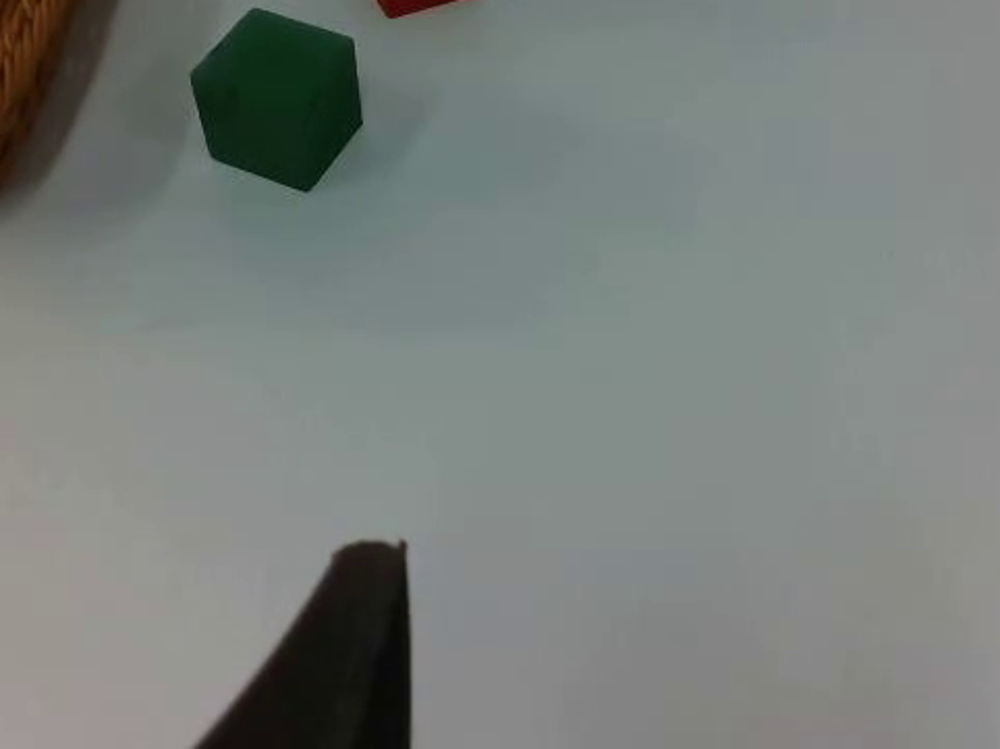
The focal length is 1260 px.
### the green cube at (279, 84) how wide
76 mm

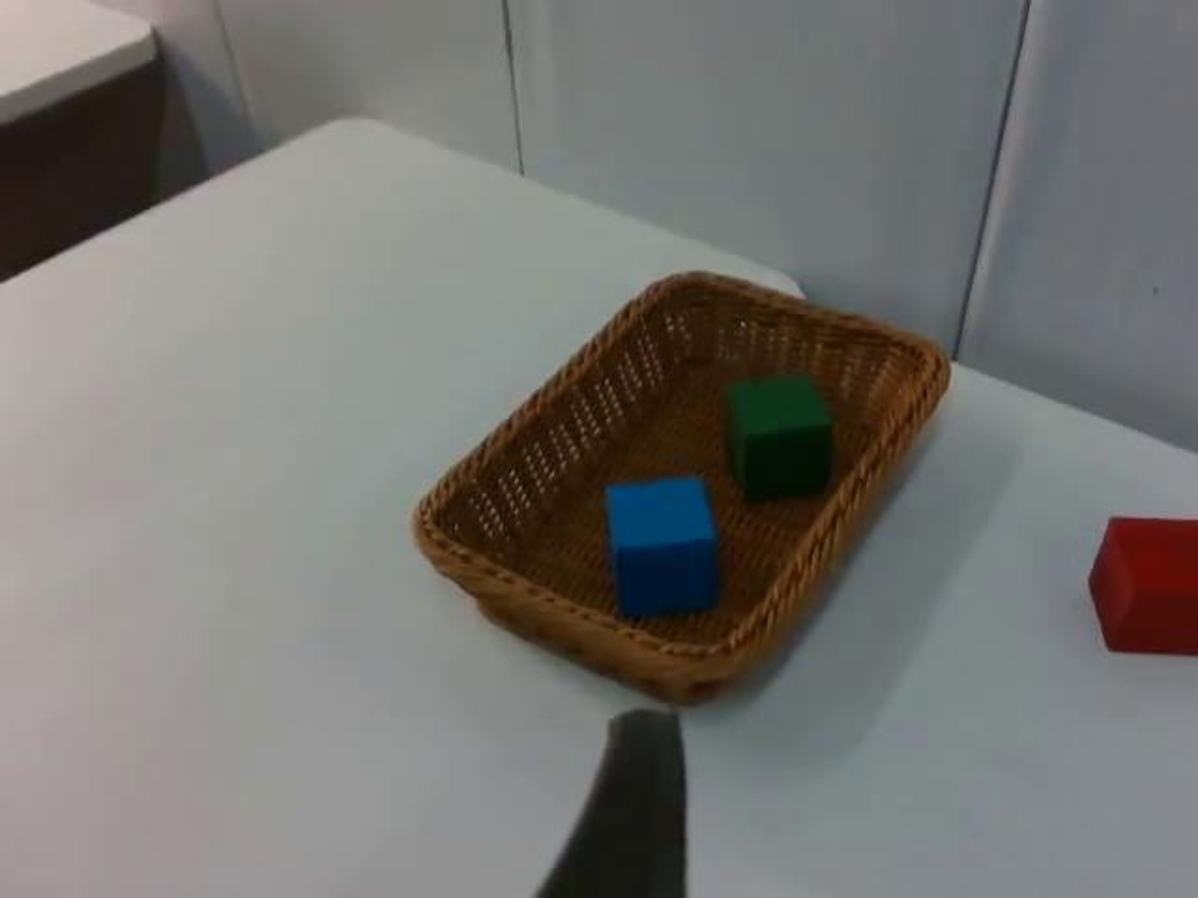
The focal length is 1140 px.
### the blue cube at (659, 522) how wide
52 mm

